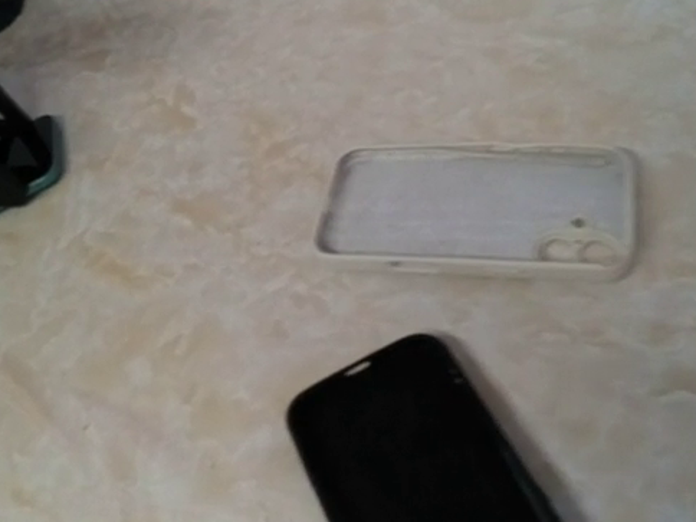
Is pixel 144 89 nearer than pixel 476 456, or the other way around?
pixel 476 456

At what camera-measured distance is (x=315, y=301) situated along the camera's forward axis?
0.35 m

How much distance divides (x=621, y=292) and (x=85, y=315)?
0.888ft

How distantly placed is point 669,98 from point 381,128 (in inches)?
6.18

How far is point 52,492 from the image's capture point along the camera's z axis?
0.32 metres

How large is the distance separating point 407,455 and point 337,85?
239 mm

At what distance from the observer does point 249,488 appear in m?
0.30

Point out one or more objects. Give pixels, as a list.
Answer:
- clear case [478, 203]

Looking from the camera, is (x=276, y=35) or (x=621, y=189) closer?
(x=621, y=189)

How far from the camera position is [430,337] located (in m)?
0.31

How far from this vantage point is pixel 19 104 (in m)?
0.52

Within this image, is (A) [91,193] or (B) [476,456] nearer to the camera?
(B) [476,456]

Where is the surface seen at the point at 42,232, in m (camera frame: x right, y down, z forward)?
(-0.188, -0.017, 0.429)

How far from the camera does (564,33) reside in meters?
0.41

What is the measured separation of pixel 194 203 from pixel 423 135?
133 mm

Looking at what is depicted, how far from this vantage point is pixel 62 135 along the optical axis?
0.48 metres

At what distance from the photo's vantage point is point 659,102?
367 millimetres

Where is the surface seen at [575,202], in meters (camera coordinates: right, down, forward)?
(0.109, -0.028, 0.344)
